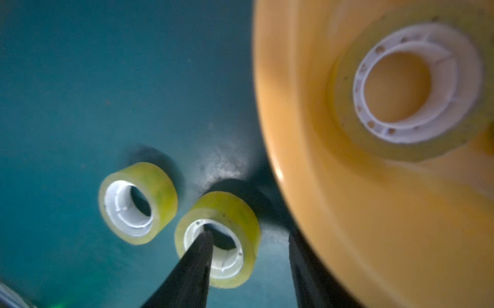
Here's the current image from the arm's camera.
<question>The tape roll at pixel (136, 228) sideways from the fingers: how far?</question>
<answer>Left by 0.072m</answer>
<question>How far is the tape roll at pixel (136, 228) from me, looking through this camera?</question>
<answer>0.113m</answer>
